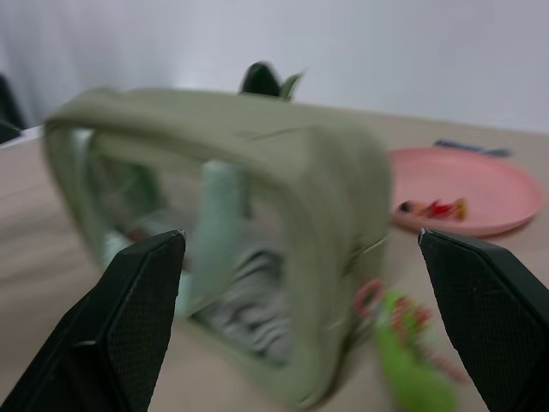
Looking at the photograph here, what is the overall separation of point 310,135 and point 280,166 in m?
0.03

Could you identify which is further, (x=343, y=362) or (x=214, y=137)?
(x=343, y=362)

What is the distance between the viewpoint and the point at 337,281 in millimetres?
165

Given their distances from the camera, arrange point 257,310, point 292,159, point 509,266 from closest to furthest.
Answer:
point 509,266
point 292,159
point 257,310

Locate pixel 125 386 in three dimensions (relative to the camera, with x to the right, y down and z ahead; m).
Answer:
(-0.027, 0.034, 0.062)

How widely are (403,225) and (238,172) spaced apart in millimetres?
249

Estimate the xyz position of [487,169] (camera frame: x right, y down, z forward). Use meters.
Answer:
(0.265, -0.044, 0.413)

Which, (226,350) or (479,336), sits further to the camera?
(226,350)

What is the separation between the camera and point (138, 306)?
0.223 ft

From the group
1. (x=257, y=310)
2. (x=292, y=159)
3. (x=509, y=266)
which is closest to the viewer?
(x=509, y=266)

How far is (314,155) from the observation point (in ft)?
0.47

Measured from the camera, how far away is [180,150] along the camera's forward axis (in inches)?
6.56

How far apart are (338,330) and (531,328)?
12.6 cm

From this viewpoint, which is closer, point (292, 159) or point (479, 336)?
point (479, 336)

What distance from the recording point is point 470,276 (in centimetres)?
7.6

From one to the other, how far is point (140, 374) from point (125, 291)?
0.059 ft

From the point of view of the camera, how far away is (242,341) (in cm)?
22.6

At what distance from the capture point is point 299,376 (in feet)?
0.63

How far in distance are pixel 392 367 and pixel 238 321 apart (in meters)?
0.10

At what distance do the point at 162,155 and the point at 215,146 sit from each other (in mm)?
40

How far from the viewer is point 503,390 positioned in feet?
0.22

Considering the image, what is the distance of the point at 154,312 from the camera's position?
76 millimetres

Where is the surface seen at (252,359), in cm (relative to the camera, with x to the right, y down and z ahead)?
(-1.2, 9.9, 21.9)
